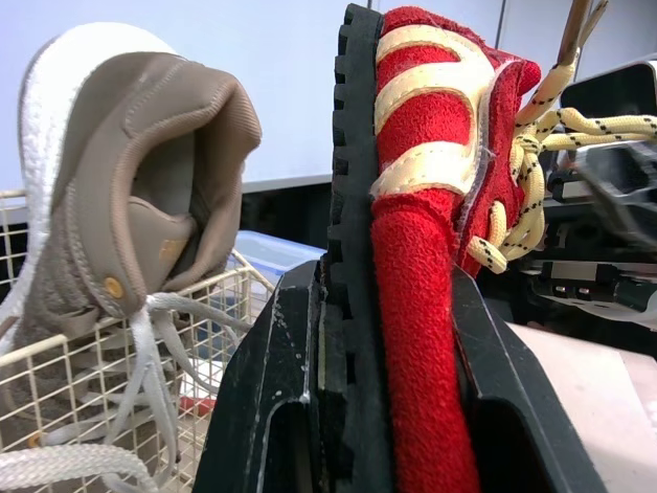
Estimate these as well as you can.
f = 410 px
The spot at pixel [25, 478] appears at a camera distance of 123 millimetres.
The picture puts the spot at pixel [436, 189] at a depth of 72 millimetres.
The distance from the spot at pixel [235, 122] to the spot at pixel [25, 478] is 145 millimetres.
The picture puts the spot at pixel [235, 122] at a depth of 180 millimetres.
The offset in depth of the spot at pixel [307, 248] relative to the spot at pixel [424, 282] is 630 millimetres.
